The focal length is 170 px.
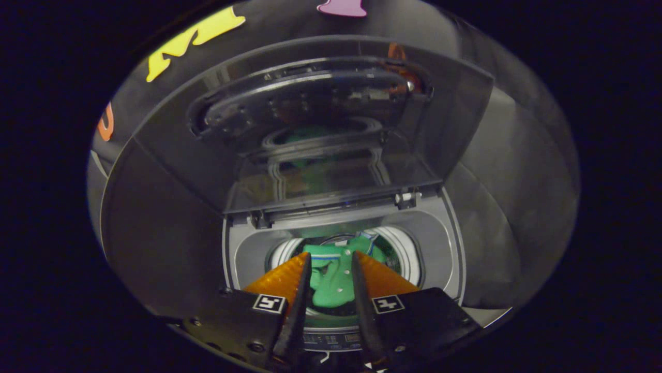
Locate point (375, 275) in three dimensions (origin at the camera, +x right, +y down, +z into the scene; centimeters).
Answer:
(2.8, 6.9, 9.9)

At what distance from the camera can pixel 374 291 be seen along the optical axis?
8.0 cm

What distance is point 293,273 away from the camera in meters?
0.102

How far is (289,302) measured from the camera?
69 mm

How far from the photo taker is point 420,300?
5.9 centimetres

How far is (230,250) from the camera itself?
0.772 ft

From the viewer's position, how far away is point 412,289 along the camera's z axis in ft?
0.249

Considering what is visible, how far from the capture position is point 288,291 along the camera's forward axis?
0.262ft

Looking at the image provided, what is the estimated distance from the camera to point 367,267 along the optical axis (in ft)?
0.365

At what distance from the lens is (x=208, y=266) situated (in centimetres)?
19.7
